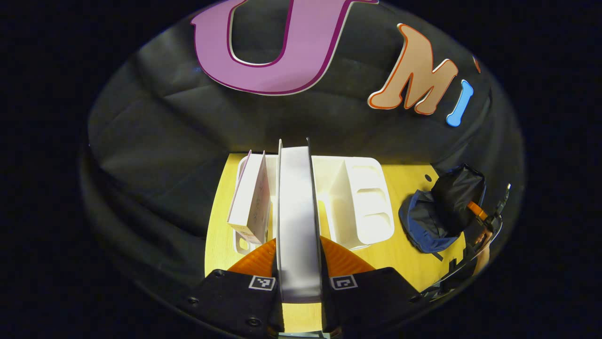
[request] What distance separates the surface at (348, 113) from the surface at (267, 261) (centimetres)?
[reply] Straight-line distance, the surface at (348, 113) to the surface at (267, 261): 38.8 centimetres.
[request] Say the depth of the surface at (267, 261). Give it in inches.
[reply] Looking through the camera, the surface at (267, 261) is about 3.5 inches away.
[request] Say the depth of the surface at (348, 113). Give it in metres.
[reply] Looking through the camera, the surface at (348, 113) is about 0.351 metres away.
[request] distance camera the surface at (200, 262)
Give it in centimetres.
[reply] Relative to the camera, the surface at (200, 262) sits at a depth of 43.3 centimetres.
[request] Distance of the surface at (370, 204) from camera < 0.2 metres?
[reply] Nope
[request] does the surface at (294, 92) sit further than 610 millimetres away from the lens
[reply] Nope
